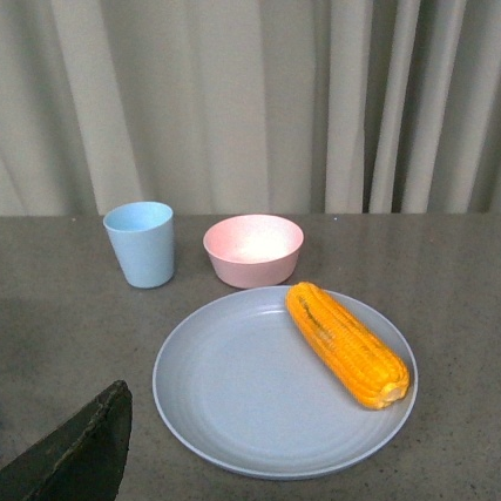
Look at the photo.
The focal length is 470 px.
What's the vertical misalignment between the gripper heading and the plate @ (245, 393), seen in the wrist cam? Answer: 215 mm down
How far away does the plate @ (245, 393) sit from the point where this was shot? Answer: 408 mm
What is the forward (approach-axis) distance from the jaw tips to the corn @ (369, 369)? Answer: 217 mm
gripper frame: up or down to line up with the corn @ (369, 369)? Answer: down
